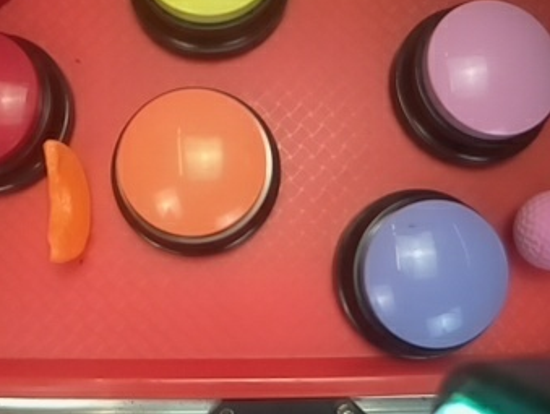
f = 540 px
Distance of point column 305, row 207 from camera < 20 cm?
No
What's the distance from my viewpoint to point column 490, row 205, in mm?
296 mm
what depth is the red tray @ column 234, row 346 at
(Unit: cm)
27.7 cm
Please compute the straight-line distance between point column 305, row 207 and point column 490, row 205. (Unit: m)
0.101 m
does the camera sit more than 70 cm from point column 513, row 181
No
